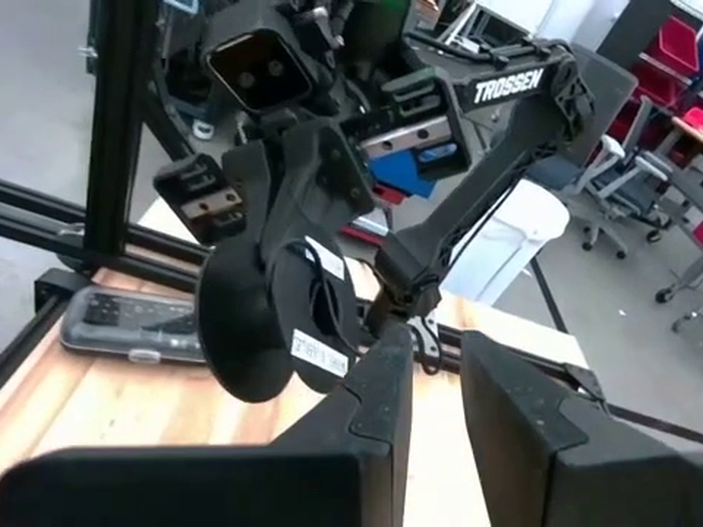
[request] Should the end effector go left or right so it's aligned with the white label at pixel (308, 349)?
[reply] left
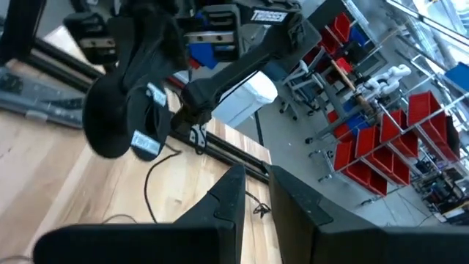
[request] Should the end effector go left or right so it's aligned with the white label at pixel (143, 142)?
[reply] left
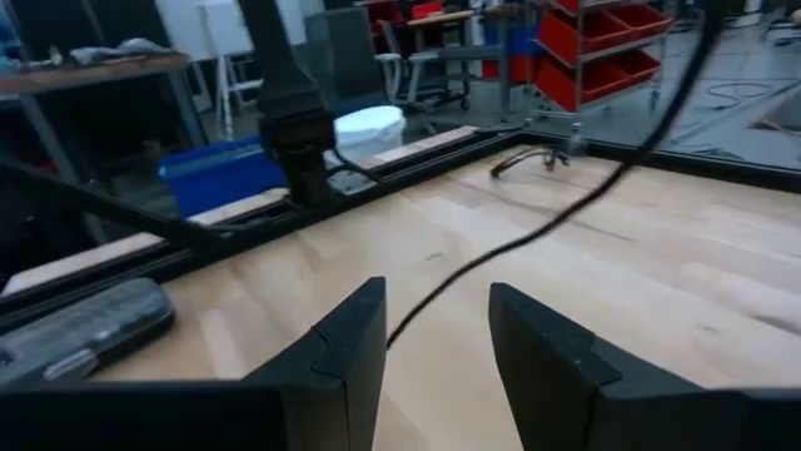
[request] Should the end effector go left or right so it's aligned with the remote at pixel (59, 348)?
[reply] left
